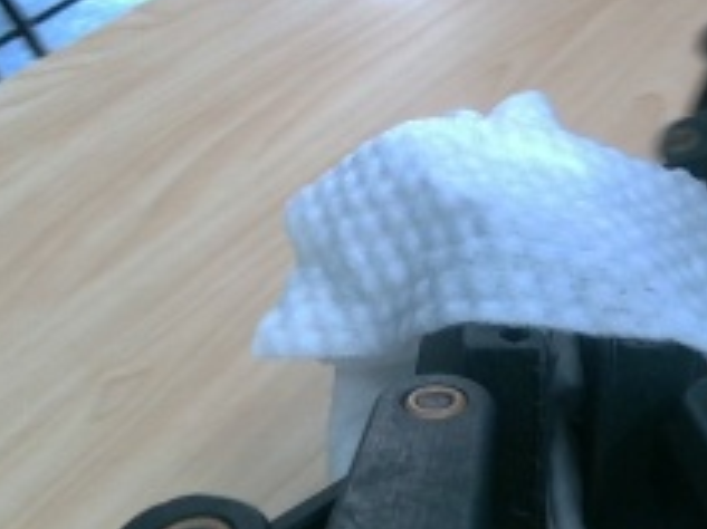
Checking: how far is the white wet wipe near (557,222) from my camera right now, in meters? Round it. 0.09m
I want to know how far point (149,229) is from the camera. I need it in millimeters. 288mm
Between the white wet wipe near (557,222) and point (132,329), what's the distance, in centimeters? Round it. 20cm
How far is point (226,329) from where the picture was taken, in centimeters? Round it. 25cm
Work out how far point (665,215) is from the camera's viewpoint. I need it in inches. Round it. 3in
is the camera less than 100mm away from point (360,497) Yes
